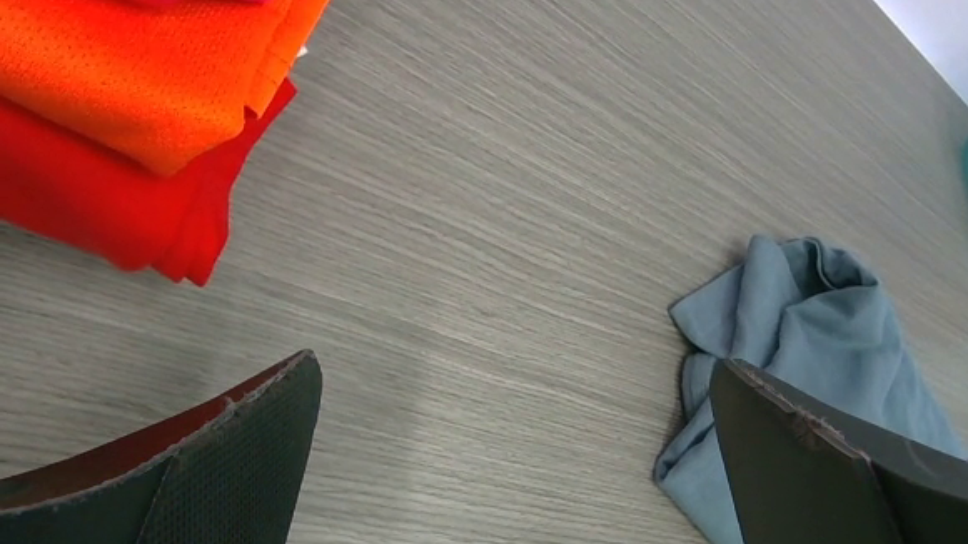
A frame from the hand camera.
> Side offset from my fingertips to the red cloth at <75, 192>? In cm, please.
Left by 9.2 cm.
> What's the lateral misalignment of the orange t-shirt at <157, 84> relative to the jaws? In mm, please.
Left by 67 mm.
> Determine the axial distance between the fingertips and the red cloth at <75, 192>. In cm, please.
2.0 cm.
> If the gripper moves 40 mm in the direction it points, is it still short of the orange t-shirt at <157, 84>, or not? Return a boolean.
False
